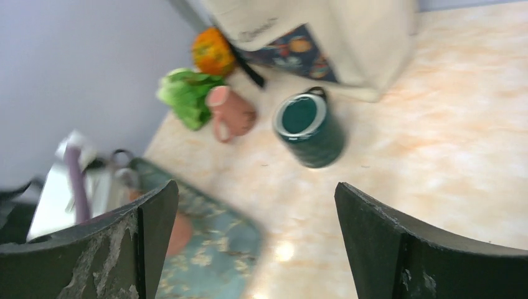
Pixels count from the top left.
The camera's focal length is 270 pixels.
Question: Please work out how wide the dark green mug @ (307, 127) is. A rough figure will do. Answer in a sentence.
Answer: I'd estimate 3 inches.

Question: I'd like the real length of the dark green mug @ (307, 127), please. A rough figure will do. Tell me briefly.
Answer: About 4 inches, I think.

Question: How far does the brown mug @ (233, 111) lie from the point of view of this shot? A rough figure will do. Tell me briefly.
Answer: Close to 19 inches.

Question: Estimate how far from the lens the dark green mug @ (307, 127) is. A rough figure will do. Tell me briefly.
Answer: Around 14 inches.

Question: Where along the depth axis is the blossom-patterned teal tray, counting from the camera? A rough figure will do. Tell me briefly.
Answer: 17 inches or so.

